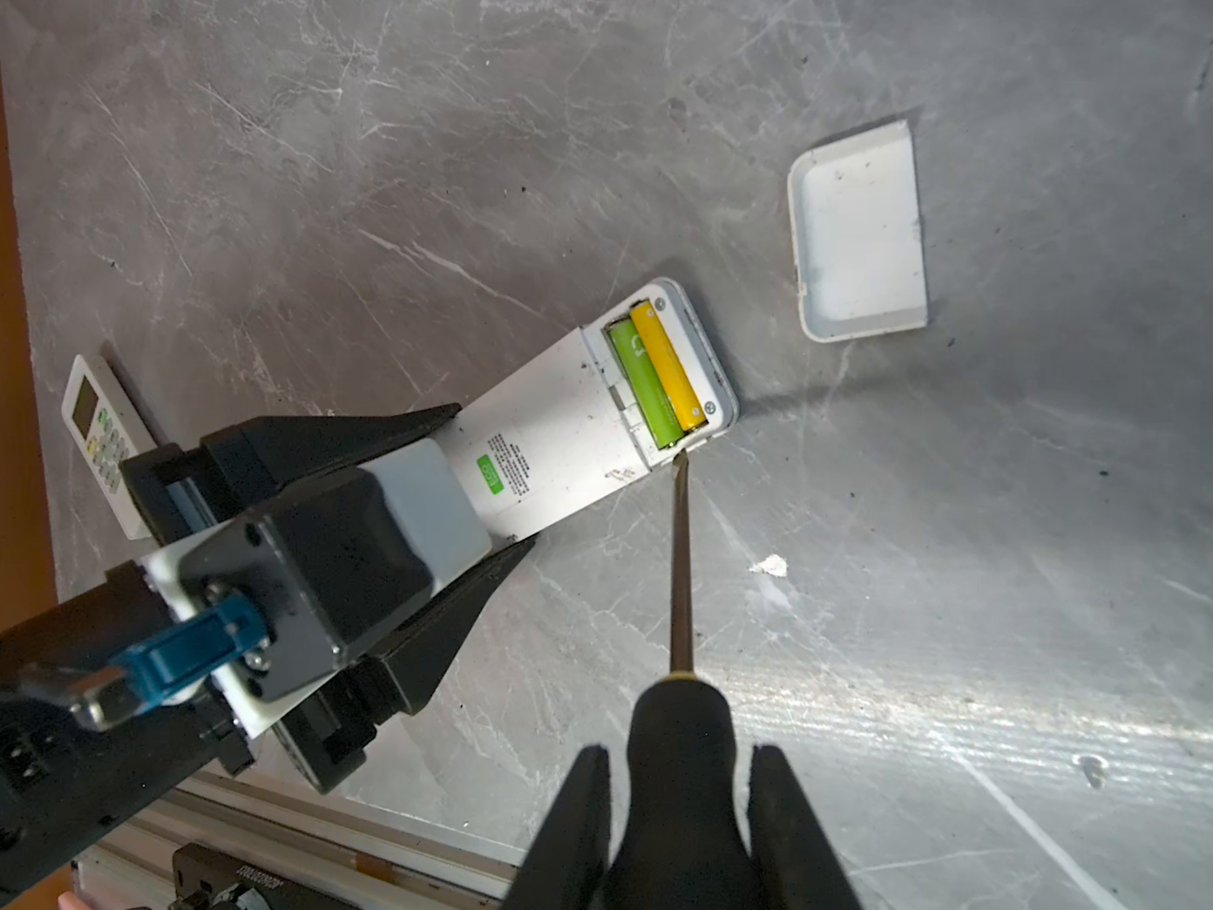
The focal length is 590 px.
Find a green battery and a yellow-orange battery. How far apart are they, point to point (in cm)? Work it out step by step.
Green battery: at (626, 338), depth ~ 20.3 cm
Yellow-orange battery: at (690, 415), depth ~ 20.1 cm
Difference in the image plane ~ 3.3 cm
Depth difference = 20.3 - 20.1 = 0.2 cm
Straight-line distance = sqrt(difference in the image plane**2 + depth difference**2) = sqrt(3.3**2 + 0.2**2) = 3.3 cm
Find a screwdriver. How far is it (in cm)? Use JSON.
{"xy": [684, 886], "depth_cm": 6.6}
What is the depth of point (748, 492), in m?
0.207
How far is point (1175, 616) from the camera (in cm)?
15.4
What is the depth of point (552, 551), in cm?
24.9
